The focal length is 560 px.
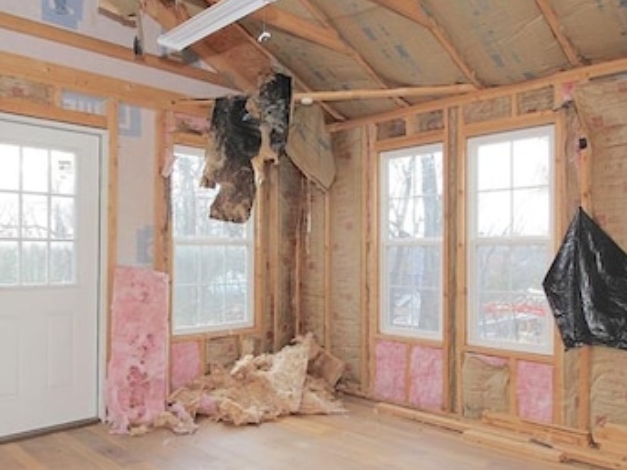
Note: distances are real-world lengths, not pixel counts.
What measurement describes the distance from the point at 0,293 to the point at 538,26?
3955 mm

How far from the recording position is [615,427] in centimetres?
389

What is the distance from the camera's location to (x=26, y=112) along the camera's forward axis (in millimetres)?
3668

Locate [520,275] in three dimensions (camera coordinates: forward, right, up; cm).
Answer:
(438, 149, -30)

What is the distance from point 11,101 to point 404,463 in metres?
3.50

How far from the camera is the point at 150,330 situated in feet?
13.9

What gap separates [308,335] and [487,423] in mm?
1682

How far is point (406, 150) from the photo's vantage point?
5.04m

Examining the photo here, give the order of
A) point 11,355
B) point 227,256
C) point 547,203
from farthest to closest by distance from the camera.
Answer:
1. point 227,256
2. point 547,203
3. point 11,355

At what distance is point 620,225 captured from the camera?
3950 millimetres

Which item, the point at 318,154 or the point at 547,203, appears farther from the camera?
the point at 318,154

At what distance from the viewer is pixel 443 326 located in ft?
15.4

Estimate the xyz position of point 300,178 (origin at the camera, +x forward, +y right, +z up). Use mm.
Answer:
(5656, -153, 561)

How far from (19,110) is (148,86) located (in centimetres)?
113

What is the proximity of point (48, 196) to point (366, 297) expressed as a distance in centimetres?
286

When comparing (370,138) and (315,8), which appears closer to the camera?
(315,8)

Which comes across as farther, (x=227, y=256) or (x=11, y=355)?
(x=227, y=256)

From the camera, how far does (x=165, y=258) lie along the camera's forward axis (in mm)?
4509

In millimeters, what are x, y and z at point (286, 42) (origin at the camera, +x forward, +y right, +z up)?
(4821, -256, 1623)

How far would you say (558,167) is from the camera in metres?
4.19

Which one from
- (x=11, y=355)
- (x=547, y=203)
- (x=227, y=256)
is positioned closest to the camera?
(x=11, y=355)

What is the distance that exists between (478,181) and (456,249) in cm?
55

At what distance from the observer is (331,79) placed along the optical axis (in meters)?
5.03
